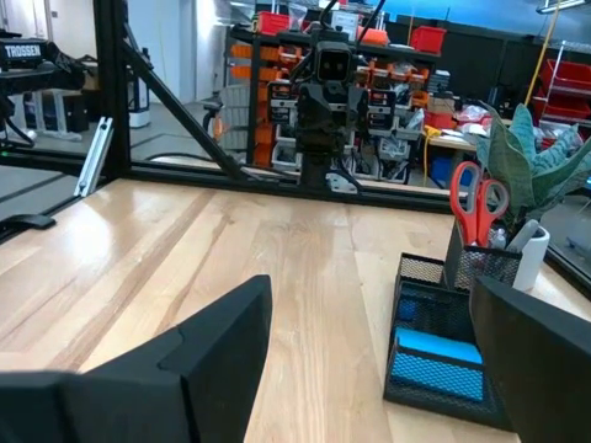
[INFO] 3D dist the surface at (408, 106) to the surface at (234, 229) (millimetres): 1831
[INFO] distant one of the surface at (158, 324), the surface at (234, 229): surface at (234, 229)
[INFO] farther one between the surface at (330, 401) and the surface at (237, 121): surface at (237, 121)
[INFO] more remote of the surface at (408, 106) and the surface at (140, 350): surface at (408, 106)
